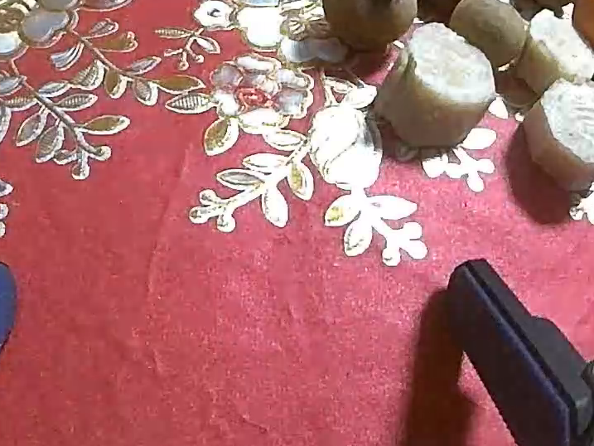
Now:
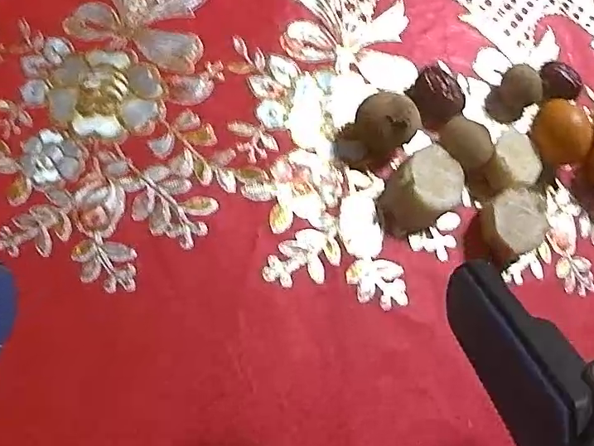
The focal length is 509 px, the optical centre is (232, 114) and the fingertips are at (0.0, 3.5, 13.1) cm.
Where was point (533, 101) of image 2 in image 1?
out of view
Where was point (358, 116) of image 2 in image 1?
out of view
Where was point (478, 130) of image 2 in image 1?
[502, 7]
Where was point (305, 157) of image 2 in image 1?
[259, 60]
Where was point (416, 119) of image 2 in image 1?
out of view
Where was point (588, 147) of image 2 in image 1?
out of view
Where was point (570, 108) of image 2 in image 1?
out of view
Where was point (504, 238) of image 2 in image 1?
[567, 144]
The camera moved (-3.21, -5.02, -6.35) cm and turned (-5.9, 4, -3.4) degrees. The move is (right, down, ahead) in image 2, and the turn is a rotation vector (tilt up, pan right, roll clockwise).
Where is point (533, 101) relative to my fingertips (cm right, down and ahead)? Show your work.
In image 1: out of view, so can't triangulate
Estimated depth ≈ 22.6 cm
Right of the camera ≈ 15.3 cm
Down from the camera ≈ -0.7 cm
From the fingertips = (right, down, depth) - fingertips = (15.3, -0.7, 22.6) - (0.0, 3.5, 13.1) = (15.3, -4.2, 9.5) cm
Between the fingers? no
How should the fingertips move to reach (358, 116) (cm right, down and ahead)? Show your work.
In image 1: out of view, so can't triangulate
Estimated depth ≈ 21.0 cm
Right of the camera = (x - centre x) * depth / focal length = (358 - 232) * 21.0 / 509 = 5.2 cm
Down from the camera = (y - centre y) * depth / focal length = (116 - 114) * 21.0 / 509 = 0.1 cm
From the fingertips = (right, down, depth) - fingertips = (5.2, 0.1, 21.0) - (0.0, 3.5, 13.1) = (5.2, -3.4, 7.9) cm
Between the fingers? no
